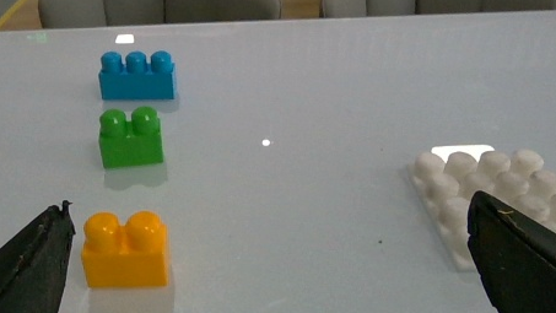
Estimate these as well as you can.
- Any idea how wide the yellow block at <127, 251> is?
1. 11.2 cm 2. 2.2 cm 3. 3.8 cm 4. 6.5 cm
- 4.
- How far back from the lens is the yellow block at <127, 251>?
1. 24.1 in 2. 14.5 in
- 2.
